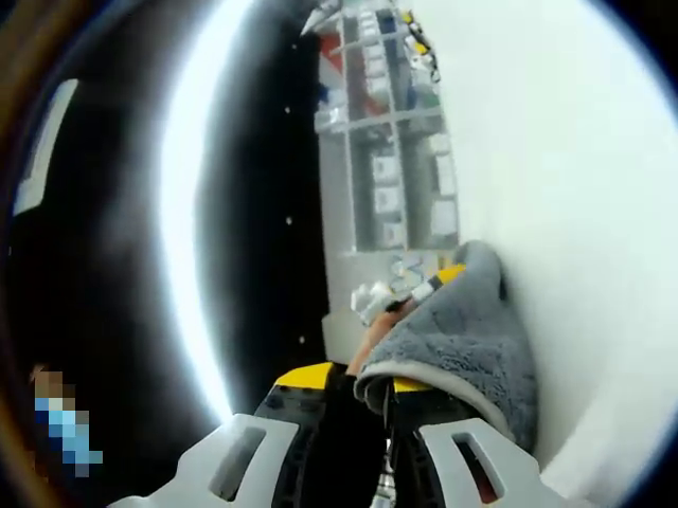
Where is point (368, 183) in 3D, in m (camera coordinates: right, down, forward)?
(0.176, -1.033, 2.759)

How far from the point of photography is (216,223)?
1789 mm

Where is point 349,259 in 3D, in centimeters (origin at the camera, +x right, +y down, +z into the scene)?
(-7.4, -6.1, 317.1)

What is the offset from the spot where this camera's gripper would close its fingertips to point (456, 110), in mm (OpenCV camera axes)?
(245, -444, 301)

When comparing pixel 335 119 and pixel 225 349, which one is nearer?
pixel 225 349

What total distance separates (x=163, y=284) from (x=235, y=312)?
2.782 ft

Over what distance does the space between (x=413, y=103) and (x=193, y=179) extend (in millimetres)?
2684

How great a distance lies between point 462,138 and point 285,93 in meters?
3.11

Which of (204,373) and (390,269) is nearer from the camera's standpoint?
(204,373)

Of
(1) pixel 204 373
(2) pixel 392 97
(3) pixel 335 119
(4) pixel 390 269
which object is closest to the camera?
(1) pixel 204 373

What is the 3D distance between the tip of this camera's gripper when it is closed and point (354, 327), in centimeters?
309.0

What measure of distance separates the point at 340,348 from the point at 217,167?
2.86 metres

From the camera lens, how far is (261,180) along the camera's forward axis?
2.25m

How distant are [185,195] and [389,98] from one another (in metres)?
2.47

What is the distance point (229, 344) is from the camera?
1836 mm

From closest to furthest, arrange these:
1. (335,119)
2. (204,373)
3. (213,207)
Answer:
(204,373), (213,207), (335,119)

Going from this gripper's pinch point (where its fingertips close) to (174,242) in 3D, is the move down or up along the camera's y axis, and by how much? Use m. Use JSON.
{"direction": "up", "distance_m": 0.220}

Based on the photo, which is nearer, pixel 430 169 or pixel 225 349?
pixel 225 349

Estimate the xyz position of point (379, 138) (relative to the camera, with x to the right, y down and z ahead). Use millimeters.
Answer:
(341, -1695, 2678)

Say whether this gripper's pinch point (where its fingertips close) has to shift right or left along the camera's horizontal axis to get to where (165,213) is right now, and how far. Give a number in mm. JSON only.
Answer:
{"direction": "left", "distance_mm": 1441}

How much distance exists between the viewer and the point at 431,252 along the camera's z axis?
2.12 meters

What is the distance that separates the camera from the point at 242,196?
204.2cm

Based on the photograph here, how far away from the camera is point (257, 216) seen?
7.381ft

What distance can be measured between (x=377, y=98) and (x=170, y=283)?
294.4cm

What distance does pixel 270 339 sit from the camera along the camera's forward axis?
2368 mm

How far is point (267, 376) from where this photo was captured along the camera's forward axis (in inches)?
88.40

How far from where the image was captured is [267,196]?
236.0cm
